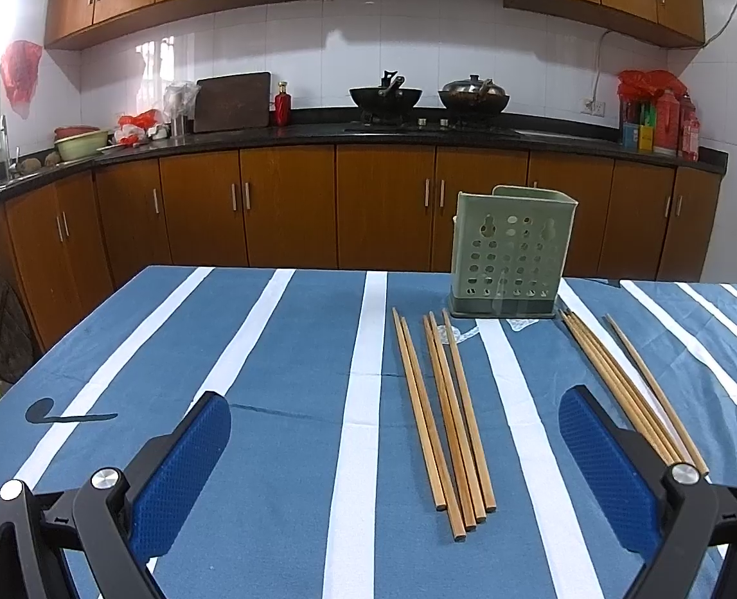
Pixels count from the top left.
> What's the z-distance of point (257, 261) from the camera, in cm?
164.0 cm.
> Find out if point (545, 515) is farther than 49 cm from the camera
No.
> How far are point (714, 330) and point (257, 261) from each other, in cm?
158.1 cm.
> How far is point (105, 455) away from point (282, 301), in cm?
29.0 cm.
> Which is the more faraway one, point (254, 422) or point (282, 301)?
Point (282, 301).
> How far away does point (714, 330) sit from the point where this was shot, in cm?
39.5 cm.
